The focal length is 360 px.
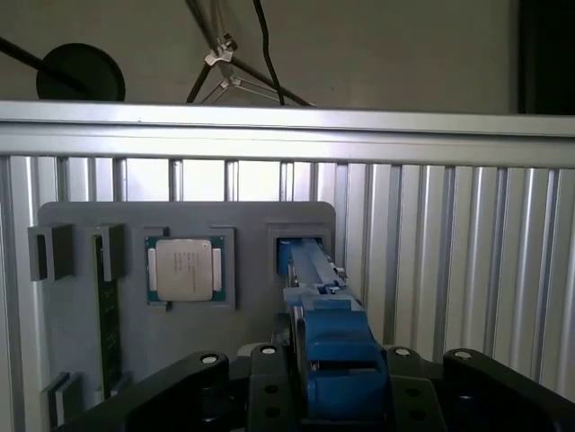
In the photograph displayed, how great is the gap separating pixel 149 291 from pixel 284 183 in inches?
4.73

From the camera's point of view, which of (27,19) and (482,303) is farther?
(27,19)

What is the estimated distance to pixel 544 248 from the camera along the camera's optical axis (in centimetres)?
27.1

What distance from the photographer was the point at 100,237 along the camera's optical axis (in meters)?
0.23

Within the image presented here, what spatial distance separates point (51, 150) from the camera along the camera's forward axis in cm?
24.8

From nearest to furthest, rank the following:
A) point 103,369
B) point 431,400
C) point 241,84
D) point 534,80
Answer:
point 431,400 < point 103,369 < point 241,84 < point 534,80

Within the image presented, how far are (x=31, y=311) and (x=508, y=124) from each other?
1.241 ft

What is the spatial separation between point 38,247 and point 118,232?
4.8 cm

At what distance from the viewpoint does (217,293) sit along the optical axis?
24.6cm

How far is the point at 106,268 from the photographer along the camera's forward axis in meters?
0.23

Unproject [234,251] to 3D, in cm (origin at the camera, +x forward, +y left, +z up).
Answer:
(24.4, 3.6, -2.1)

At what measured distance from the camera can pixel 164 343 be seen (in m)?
0.26

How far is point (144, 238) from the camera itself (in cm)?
24.3

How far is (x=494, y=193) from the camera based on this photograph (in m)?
0.27

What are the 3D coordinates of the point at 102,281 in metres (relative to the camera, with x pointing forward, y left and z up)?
(0.237, 0.123, -0.040)

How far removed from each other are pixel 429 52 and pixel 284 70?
0.44 meters

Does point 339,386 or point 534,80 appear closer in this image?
point 339,386

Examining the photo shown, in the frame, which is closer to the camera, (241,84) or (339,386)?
(339,386)

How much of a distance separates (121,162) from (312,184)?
0.14m

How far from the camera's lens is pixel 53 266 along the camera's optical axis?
0.753ft

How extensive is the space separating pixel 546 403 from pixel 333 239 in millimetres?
172

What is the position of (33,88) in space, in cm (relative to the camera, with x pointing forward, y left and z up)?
(104.8, 75.5, 39.4)

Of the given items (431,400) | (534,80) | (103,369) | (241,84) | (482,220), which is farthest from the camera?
(534,80)
